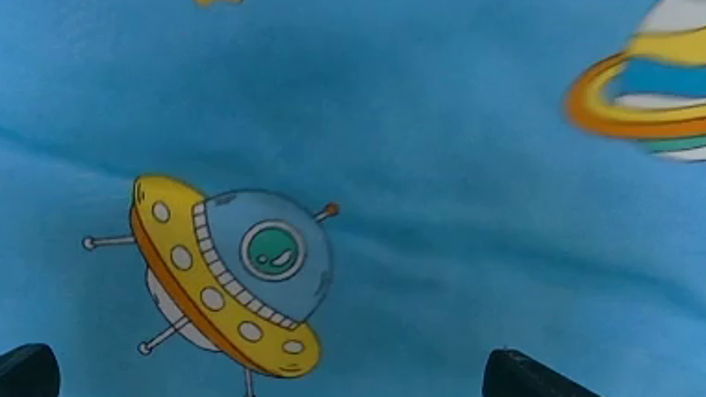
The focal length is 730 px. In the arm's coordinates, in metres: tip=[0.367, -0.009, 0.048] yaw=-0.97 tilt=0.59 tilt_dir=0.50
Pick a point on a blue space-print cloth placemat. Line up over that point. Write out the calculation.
Blue space-print cloth placemat: at (186, 106)
Where the gripper would land: (263, 316)
Gap right in the picture ≈ -0.017 m
Gap up in the picture ≈ 0.050 m
Picture right, in the arm's axes = (cos(yaw), sin(yaw)) = (cos(-0.97), sin(-0.97)) = (0.565, -0.825)
Picture up, in the arm's axes = (-sin(yaw), cos(yaw)) = (0.825, 0.565)
Move = gap right × picture right + gap up × picture up = -0.017 × (0.565, -0.825) + 0.050 × (0.825, 0.565) = (0.032, 0.042) m
Goal = tip + move = (0.367, -0.009) + (0.032, 0.042) = (0.399, 0.033) m
Distance to move = √(0.032² + 0.042²) = 0.053 m
Lined up to begin with (within 0.02 m)? 0.053 ≥ 0.02, so no
